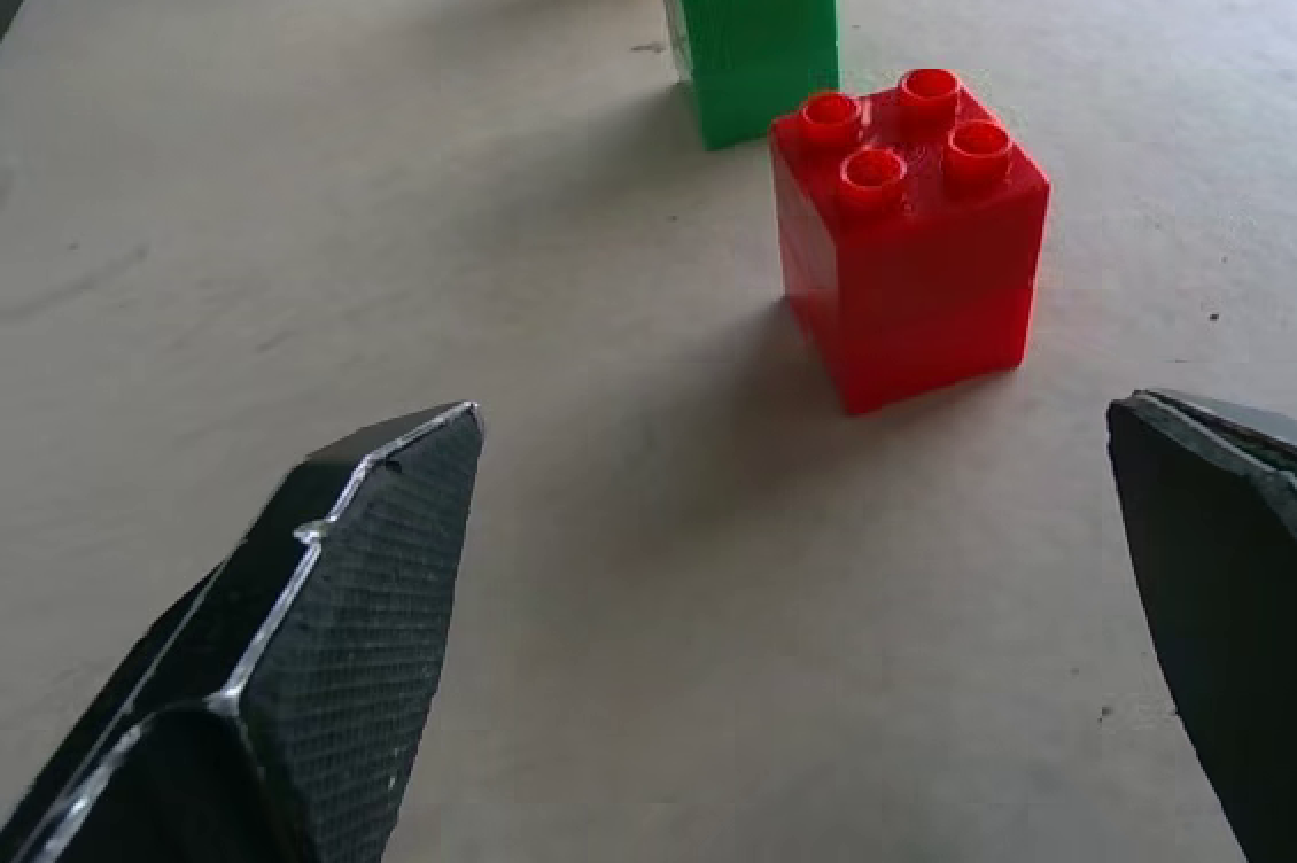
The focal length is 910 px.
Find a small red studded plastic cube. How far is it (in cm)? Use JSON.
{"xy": [910, 200], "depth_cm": 12.7}
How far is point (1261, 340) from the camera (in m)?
0.144
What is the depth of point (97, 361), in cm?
17.6
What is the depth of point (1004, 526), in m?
0.128
